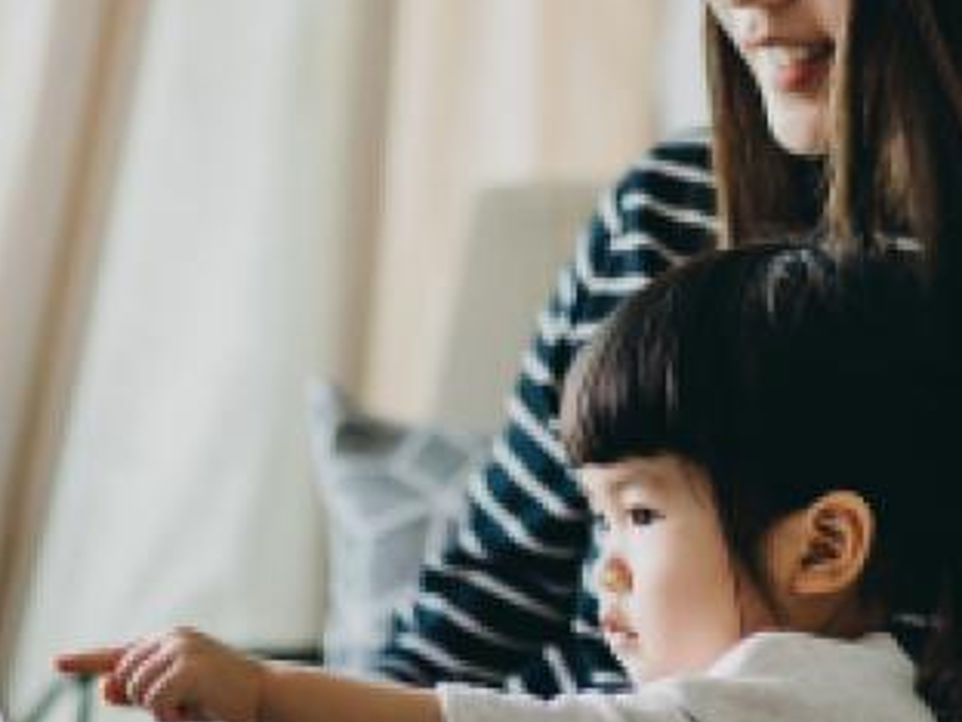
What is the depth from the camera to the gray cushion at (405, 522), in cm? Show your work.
Edges: (336, 384), (336, 668)
Real size parallel to the image plane ≈ 24.5 cm
Size in the image = 668 - 384 = 284 px
Focal length ≈ 2210 px
Depth = focal length * real size / size in the image = 2210 * 24.5 / 284 = 190.7 cm
